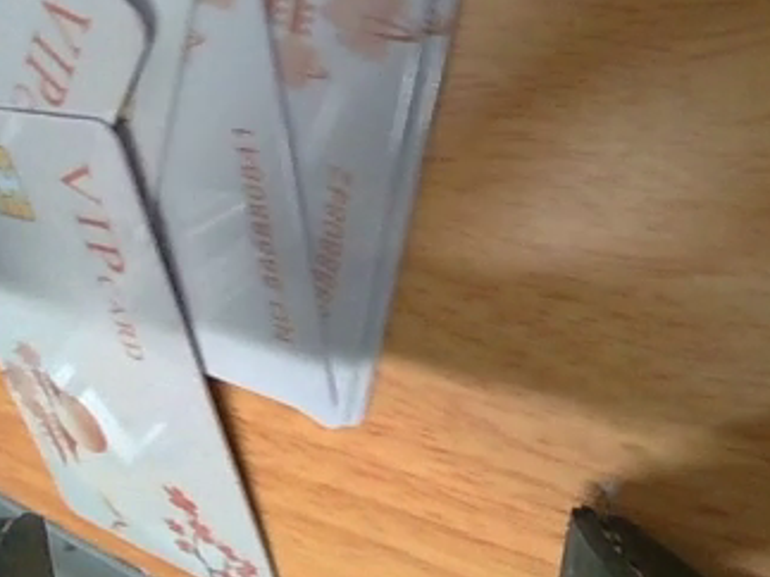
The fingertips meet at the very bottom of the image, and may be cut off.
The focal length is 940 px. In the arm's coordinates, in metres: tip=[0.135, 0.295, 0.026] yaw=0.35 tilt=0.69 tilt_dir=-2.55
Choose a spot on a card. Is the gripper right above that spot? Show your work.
Card: pixel (29, 196)
Spot straight below the gripper: (410, 457)
Error right in the picture ≈ -0.060 m
Error up in the picture ≈ 0.014 m
Picture right, in the arm's axes = (cos(yaw), sin(yaw)) = (cos(0.35), sin(0.35)) = (0.939, 0.343)
Picture up, in the arm's axes = (-sin(yaw), cos(yaw)) = (-0.343, 0.939)
Move = error right × picture right + error up × picture up = -0.060 × (0.939, 0.343) + 0.014 × (-0.343, 0.939) = (-0.061, -0.007) m
Target = tip + move = (0.135, 0.295) + (-0.061, -0.007) = (0.074, 0.288) m
Distance to move = √((-0.061)² + (-0.007)²) = 0.061 m
Lined up (within 0.02 m)? 0.061 ≥ 0.02, so no
